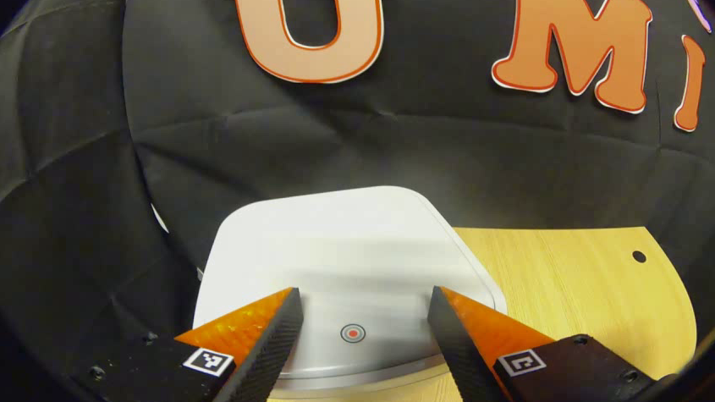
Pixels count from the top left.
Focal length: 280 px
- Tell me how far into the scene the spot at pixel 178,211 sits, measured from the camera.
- 0.636 m
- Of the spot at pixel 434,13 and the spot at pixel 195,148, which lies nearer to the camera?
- the spot at pixel 434,13
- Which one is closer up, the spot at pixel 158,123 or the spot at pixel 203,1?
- the spot at pixel 203,1
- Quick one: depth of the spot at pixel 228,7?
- 0.326 m
